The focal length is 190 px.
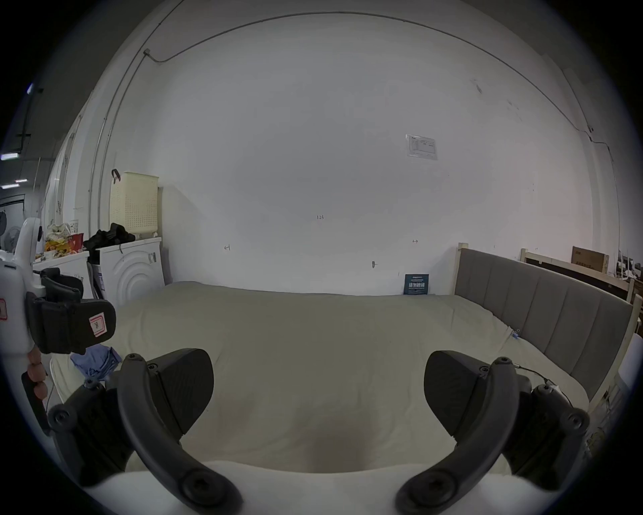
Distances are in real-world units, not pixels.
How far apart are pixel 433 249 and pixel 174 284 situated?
5.965ft

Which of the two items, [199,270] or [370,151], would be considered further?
[199,270]

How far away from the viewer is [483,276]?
77.2 cm

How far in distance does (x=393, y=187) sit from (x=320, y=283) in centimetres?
75.8

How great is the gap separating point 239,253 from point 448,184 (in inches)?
58.69

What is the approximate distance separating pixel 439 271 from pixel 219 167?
1.684 metres

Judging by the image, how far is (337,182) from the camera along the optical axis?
1.094 m

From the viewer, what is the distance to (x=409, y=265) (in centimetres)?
114.5

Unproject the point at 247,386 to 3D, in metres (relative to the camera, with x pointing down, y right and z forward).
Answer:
(0.337, -0.195, 0.404)

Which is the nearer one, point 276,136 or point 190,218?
point 276,136

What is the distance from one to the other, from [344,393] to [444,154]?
56.72 inches

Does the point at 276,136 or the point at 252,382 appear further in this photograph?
the point at 276,136

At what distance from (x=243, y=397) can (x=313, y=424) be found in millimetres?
182

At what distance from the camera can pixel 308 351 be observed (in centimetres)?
58.1

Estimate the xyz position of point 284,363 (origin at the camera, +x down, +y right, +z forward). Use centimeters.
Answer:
(31.8, -11.2, 51.4)

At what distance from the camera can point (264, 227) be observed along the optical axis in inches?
46.07

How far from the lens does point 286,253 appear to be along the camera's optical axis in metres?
1.187

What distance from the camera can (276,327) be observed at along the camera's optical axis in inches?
28.51

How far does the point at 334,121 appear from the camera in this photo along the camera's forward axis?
1022 millimetres

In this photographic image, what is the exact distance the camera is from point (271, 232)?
46.18 inches

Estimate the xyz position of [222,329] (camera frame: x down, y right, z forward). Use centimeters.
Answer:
(28.6, -39.9, 66.4)
